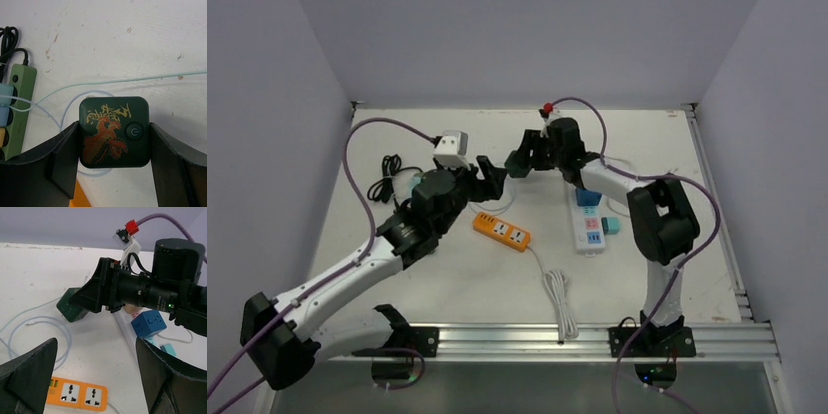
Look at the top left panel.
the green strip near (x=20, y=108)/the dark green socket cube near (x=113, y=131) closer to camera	the dark green socket cube
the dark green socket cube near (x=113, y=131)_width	5.4 centimetres
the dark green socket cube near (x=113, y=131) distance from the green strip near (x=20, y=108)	28.6 centimetres
